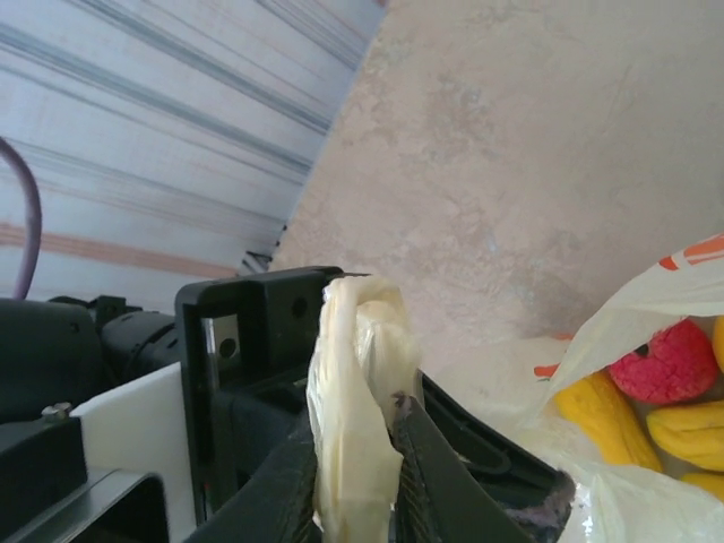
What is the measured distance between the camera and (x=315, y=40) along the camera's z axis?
2.210ft

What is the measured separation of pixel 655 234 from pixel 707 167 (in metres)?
0.062

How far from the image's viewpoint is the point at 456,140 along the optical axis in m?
0.517

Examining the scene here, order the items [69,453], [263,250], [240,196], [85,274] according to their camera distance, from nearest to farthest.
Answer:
[69,453], [85,274], [240,196], [263,250]

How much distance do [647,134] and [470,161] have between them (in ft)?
0.565

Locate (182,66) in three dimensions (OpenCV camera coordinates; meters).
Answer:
(-0.233, -0.267, 0.584)

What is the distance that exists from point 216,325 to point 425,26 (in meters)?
0.574

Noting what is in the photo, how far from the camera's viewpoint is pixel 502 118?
1.578ft

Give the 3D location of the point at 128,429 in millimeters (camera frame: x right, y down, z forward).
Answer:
(-61, 43, 117)

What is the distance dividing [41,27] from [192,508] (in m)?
0.569

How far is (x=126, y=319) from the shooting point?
0.209m

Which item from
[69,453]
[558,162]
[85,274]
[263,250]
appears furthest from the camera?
[263,250]

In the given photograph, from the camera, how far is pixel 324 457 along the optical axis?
0.238 ft

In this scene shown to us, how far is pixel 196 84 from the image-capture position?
0.604 metres

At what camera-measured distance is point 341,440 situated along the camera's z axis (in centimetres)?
7.4

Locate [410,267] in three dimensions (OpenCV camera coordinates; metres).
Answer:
(0.061, -0.001, 0.533)

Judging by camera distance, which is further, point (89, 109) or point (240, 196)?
point (240, 196)

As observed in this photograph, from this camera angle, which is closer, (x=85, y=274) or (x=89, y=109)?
(x=89, y=109)

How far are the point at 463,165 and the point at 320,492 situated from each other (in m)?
0.477

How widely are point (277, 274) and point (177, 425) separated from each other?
2.17 inches

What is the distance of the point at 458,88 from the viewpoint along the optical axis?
52.6 centimetres

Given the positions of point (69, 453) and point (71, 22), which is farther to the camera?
point (71, 22)

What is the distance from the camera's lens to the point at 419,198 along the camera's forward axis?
541 mm
